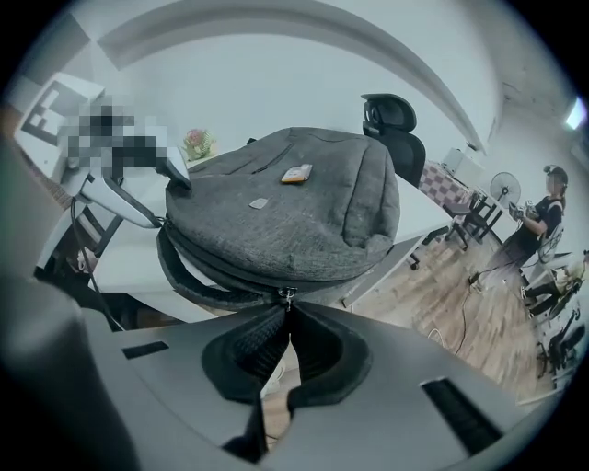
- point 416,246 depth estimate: 0.370 m
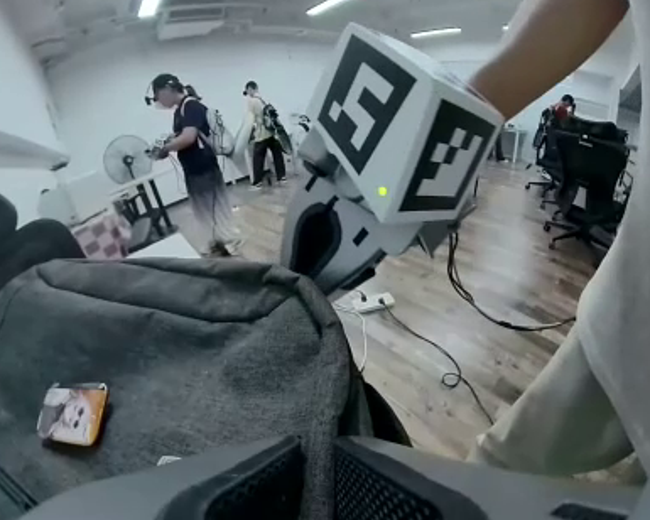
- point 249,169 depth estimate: 4.119 m
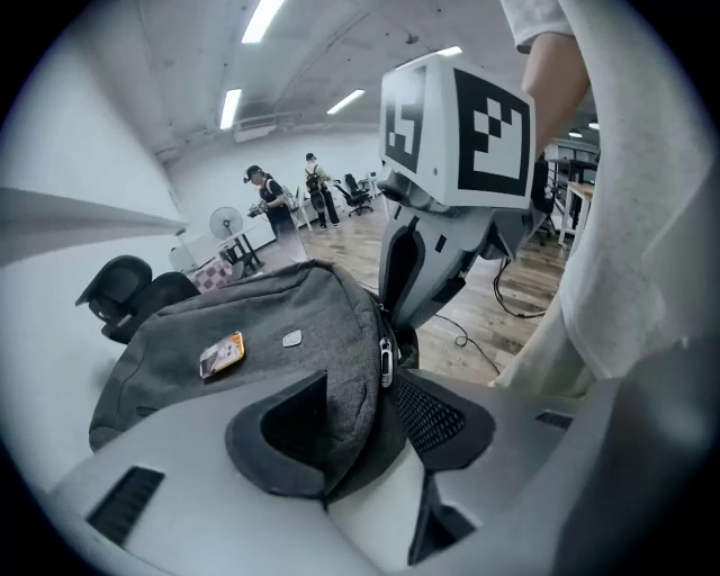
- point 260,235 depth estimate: 3.813 m
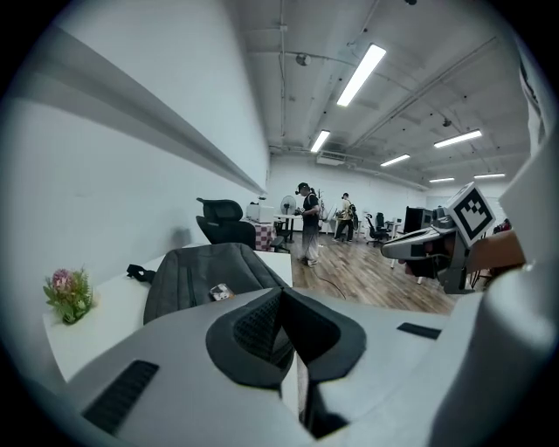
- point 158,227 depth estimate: 0.619 m
